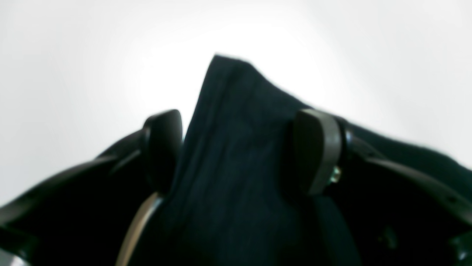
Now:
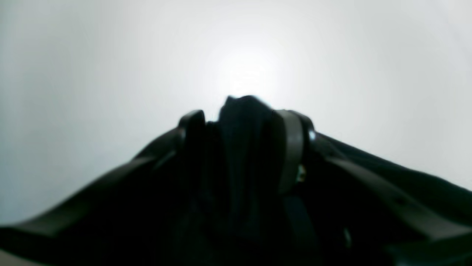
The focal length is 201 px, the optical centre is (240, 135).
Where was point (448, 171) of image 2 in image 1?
out of view
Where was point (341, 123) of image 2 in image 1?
out of view
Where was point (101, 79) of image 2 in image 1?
out of view
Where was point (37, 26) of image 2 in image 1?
out of view
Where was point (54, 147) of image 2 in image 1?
out of view
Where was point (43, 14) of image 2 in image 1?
out of view
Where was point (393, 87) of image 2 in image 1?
out of view
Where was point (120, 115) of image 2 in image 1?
out of view
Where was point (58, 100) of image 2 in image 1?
out of view
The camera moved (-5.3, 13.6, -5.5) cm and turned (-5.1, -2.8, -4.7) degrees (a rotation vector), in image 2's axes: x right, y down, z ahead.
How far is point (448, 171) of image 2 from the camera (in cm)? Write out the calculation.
Match in image 1: out of view, so can't triangulate
Estimated depth ≈ 16.3 cm
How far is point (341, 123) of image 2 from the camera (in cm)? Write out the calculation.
Match in image 1: out of view, so can't triangulate
Estimated depth ≈ 15.9 cm
